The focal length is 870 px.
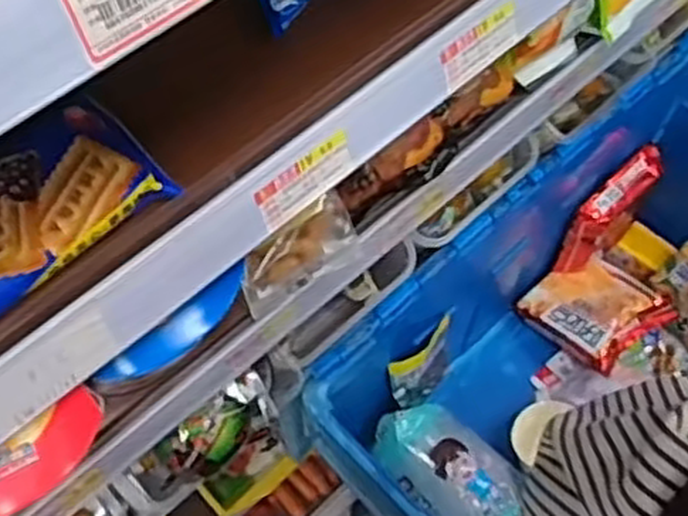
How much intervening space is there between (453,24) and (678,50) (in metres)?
0.510

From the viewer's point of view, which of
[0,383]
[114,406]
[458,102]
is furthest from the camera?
[458,102]

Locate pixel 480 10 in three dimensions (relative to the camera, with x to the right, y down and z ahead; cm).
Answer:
(8.0, -14.6, 51.7)

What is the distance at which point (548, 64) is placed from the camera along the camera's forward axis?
2.260 feet

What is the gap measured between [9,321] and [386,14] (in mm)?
276

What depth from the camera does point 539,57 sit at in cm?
67.2

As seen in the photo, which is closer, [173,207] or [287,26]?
[173,207]

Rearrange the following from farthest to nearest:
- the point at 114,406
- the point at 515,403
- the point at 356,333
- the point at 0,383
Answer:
the point at 515,403 > the point at 356,333 > the point at 114,406 > the point at 0,383

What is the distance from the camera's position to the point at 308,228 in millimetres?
582

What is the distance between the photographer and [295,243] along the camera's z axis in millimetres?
578

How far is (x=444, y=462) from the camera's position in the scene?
2.876 ft

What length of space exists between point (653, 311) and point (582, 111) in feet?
0.840

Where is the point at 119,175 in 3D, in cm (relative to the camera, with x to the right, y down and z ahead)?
(-10.5, -3.9, 40.7)

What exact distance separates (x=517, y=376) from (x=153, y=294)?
70.1 centimetres

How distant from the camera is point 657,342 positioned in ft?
3.421

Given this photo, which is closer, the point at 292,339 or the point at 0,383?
the point at 0,383

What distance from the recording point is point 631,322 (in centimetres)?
101.0

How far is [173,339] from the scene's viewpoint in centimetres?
46.5

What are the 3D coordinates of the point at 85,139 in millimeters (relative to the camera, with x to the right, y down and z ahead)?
(-124, -57, 416)

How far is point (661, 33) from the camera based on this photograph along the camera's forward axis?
101.4 cm

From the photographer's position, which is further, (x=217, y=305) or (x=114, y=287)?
(x=217, y=305)

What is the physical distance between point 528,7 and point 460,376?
591 mm

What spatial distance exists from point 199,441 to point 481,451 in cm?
34.0
